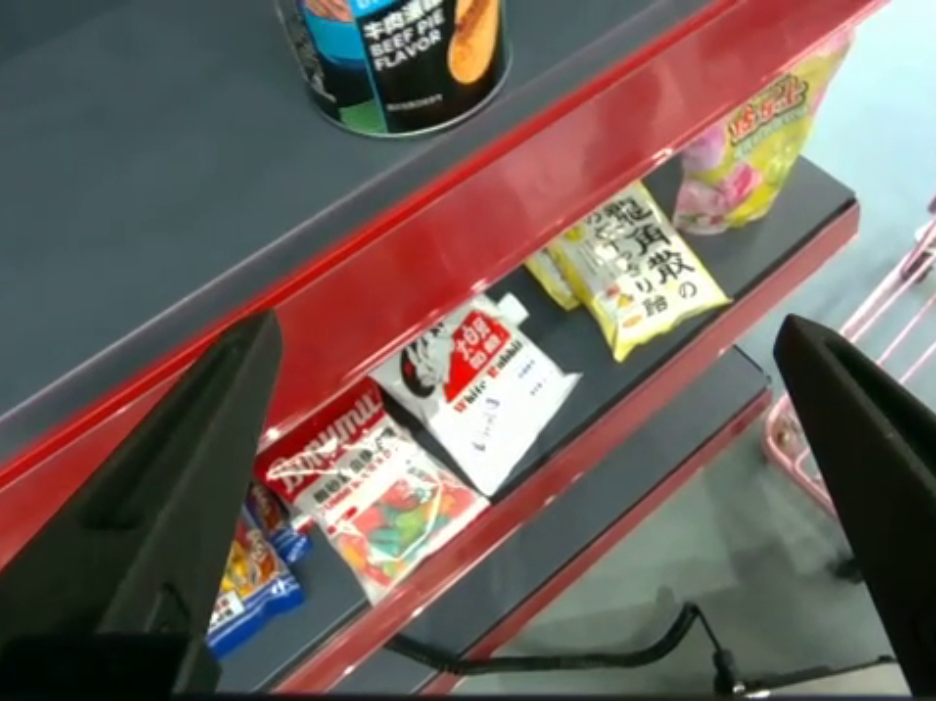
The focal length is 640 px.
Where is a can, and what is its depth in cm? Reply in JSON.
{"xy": [400, 57], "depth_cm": 16.7}
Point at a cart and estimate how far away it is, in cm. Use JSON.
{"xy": [931, 316], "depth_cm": 114.6}
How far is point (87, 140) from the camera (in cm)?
20.3
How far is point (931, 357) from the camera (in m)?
1.12
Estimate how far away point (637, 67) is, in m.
0.21
